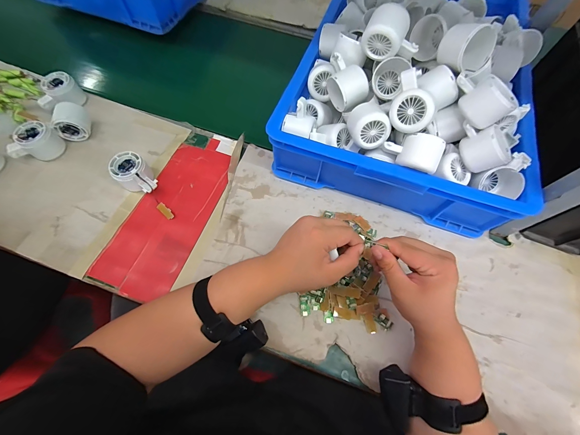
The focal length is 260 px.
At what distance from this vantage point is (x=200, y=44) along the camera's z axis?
831mm

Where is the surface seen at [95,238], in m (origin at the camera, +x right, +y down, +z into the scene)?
(-0.339, 0.036, 0.448)

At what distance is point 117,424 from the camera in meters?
0.315

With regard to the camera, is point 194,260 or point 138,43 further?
point 138,43

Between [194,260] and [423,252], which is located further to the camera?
[194,260]

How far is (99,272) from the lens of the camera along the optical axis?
42.4 cm

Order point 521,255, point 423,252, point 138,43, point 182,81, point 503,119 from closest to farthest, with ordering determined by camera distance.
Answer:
1. point 423,252
2. point 503,119
3. point 521,255
4. point 138,43
5. point 182,81

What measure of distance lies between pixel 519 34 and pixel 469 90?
24.9 cm

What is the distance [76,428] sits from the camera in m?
0.286

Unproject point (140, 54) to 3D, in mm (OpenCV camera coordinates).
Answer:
(-488, -534, 841)

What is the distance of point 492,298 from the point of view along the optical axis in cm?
42.8

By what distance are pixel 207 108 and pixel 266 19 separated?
16.18 inches

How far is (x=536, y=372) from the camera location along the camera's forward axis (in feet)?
1.256

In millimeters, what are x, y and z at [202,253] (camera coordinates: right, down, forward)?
(-150, 61, 441)

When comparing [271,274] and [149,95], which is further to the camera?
[149,95]

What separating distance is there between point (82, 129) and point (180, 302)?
0.420m

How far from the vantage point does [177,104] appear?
100.1 cm

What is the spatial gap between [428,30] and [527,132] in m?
0.233

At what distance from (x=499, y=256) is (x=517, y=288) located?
0.188 feet

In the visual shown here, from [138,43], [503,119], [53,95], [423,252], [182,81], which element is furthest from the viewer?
[182,81]

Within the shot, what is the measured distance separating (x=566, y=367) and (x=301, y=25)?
35.58 inches

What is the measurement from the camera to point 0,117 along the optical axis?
55.1 centimetres

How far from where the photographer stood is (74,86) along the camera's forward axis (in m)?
0.545
